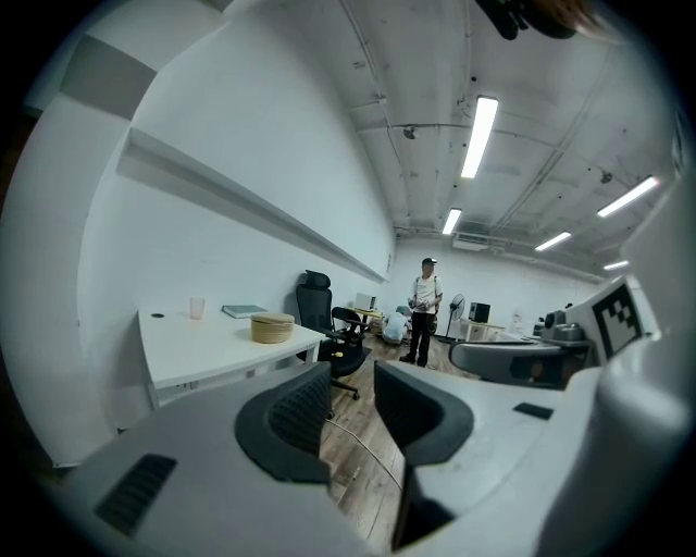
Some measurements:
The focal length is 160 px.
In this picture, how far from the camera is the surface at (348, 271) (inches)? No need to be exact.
106 in.
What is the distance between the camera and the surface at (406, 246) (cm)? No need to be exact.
574 cm.
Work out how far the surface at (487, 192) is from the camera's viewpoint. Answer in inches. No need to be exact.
108 in.
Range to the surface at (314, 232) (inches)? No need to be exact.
58 in.
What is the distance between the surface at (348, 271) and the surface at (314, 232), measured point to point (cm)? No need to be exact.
128 cm.
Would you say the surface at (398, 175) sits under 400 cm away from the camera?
Yep.
